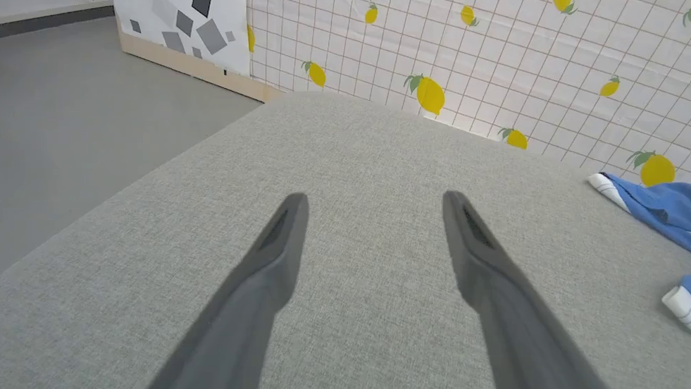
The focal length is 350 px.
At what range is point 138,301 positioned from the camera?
0.21m

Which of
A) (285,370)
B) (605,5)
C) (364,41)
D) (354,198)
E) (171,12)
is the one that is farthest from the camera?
(171,12)

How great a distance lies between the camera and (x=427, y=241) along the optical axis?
0.26m

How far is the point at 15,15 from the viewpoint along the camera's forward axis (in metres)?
1.28

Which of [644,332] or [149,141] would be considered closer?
[644,332]

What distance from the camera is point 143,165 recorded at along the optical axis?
2.875 ft

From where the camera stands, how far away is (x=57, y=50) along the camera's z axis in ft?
4.30

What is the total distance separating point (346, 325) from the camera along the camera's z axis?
206 mm

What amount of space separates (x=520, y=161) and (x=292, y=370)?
0.33m

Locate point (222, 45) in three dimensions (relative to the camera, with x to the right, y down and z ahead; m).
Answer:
(-0.390, -0.475, 1.098)

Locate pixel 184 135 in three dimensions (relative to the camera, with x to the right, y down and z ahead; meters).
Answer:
(-0.455, -0.168, 0.996)

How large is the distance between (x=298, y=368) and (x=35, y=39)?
182.6cm

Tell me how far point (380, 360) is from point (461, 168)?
0.735 feet

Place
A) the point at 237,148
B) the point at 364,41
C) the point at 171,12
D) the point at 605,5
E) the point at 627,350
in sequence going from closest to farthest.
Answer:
the point at 627,350 < the point at 237,148 < the point at 605,5 < the point at 364,41 < the point at 171,12

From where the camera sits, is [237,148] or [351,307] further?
[237,148]

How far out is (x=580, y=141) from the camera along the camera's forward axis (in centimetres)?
83.3

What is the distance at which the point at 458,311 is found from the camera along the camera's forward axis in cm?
21.9

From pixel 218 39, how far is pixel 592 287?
1173 millimetres

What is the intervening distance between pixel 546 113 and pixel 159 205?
0.88 metres

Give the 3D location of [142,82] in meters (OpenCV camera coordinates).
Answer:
(-0.695, -0.384, 1.194)

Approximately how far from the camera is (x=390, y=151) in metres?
0.37

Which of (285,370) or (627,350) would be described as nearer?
(285,370)

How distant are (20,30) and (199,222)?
171.9 centimetres
